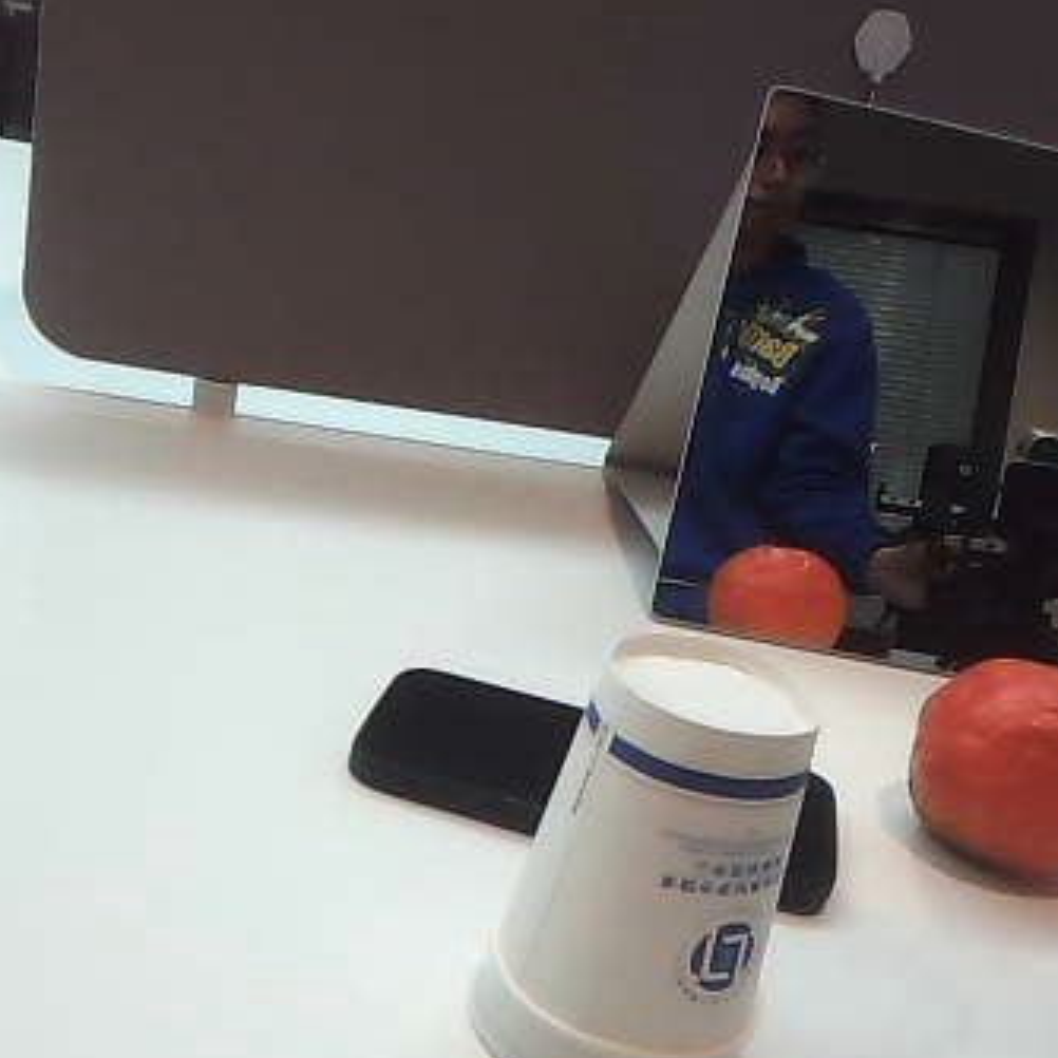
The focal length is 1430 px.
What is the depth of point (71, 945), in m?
0.366
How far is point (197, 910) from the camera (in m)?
0.389
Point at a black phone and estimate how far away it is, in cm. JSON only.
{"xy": [467, 745], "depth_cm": 48.2}
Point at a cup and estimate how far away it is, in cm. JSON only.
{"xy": [628, 948], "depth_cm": 33.5}
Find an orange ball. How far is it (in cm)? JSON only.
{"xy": [783, 593], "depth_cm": 64.5}
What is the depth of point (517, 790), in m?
0.462
